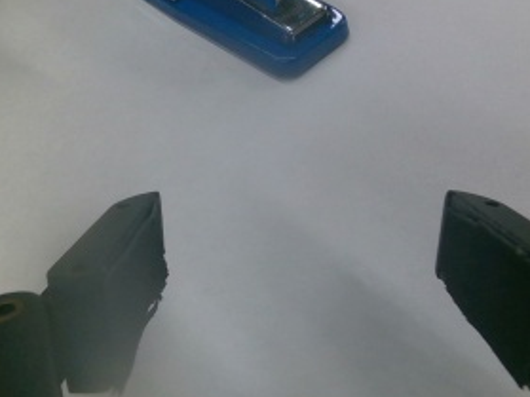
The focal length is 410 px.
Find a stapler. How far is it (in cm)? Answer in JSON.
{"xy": [247, 10], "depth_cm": 20.1}
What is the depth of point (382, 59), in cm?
19.9
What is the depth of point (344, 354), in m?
0.131
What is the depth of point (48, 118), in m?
0.202
